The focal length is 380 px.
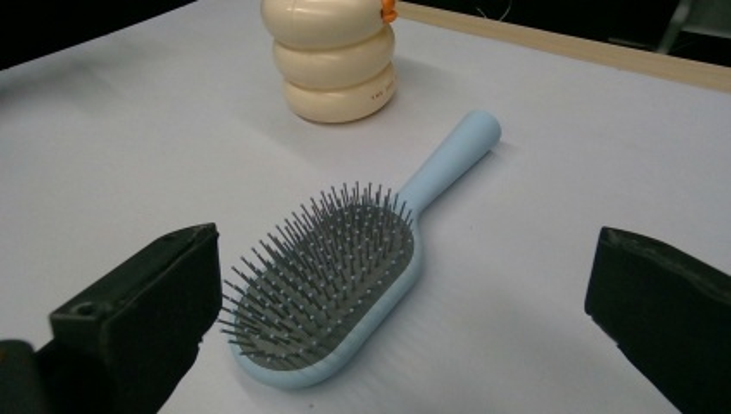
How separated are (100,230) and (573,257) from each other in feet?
1.019

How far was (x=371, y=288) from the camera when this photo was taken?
0.186m

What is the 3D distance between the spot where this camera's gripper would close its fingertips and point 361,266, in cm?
8.7

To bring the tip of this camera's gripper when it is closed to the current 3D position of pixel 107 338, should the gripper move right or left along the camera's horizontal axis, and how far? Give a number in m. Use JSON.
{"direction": "left", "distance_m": 0.046}

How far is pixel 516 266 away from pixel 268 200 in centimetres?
16.9

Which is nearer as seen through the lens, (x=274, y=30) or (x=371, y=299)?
(x=371, y=299)

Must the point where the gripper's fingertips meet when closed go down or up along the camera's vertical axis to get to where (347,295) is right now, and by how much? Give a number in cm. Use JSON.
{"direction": "down", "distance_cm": 3.7}

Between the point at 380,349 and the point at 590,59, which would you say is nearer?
the point at 380,349

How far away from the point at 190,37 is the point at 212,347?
1.514 ft

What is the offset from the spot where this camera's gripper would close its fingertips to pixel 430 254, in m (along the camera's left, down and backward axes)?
(-0.029, 0.022, -0.109)

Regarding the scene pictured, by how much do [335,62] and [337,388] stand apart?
22.1 centimetres

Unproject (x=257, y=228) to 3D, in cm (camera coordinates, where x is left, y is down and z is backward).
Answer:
(7.2, 1.5, -25.1)

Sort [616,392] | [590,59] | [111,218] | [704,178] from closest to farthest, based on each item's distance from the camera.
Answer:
[616,392] < [704,178] < [111,218] < [590,59]

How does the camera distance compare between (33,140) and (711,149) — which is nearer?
(711,149)

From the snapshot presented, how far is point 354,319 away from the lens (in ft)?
0.581

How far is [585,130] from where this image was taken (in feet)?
0.937

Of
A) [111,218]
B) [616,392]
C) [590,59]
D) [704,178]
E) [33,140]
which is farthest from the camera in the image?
[590,59]

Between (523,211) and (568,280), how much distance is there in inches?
2.06

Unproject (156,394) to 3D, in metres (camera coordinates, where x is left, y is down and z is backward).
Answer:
(0.036, 0.033, -0.065)

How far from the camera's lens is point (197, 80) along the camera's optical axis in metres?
0.411

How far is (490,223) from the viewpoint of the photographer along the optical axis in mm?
232

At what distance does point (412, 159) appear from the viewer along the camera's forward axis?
28.1 cm

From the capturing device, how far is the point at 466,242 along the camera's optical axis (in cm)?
22.4

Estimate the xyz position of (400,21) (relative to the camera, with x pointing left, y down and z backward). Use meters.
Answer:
(-0.044, -0.229, -0.462)

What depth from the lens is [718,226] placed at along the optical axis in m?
0.212

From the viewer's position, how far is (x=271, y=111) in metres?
0.350

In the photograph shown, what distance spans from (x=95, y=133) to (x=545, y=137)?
40.4 centimetres
